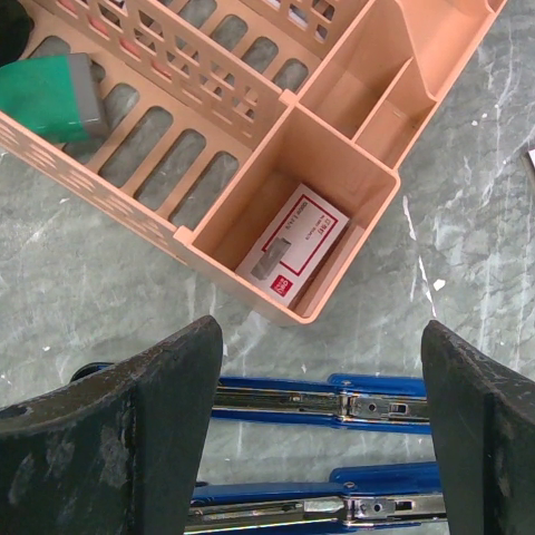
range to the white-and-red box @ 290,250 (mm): 285
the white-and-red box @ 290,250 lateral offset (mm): left 24
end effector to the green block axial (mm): 152
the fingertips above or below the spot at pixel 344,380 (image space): above
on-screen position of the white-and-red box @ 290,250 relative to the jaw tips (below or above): above
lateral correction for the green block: left
